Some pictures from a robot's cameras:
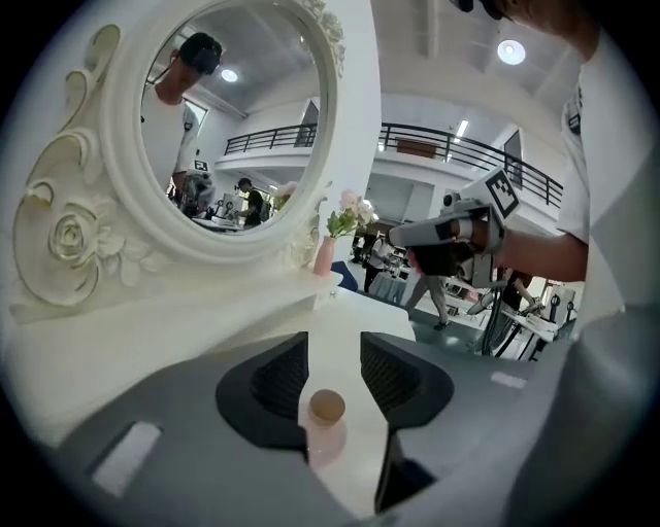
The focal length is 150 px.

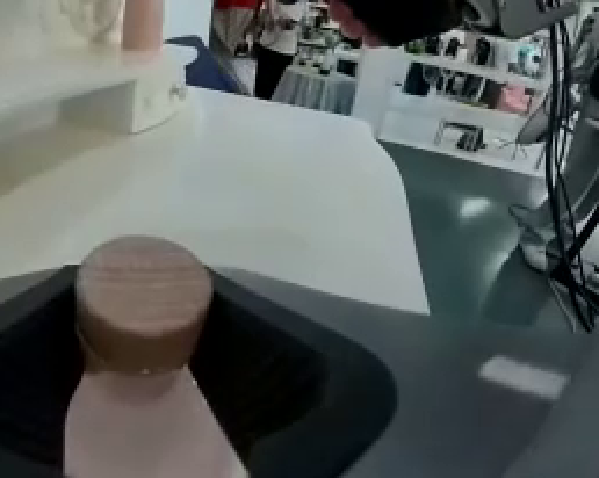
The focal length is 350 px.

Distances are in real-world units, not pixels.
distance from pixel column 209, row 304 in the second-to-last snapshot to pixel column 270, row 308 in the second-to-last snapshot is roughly 0.099 m
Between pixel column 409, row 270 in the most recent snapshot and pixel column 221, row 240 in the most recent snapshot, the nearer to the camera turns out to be pixel column 221, row 240 in the most recent snapshot.
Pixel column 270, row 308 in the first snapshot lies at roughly 0.252 m from the camera.
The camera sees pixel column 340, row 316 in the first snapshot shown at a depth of 0.459 m.
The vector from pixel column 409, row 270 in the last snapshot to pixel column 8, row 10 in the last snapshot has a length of 0.426 m.
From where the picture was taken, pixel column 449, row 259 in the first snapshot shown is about 0.189 m away.
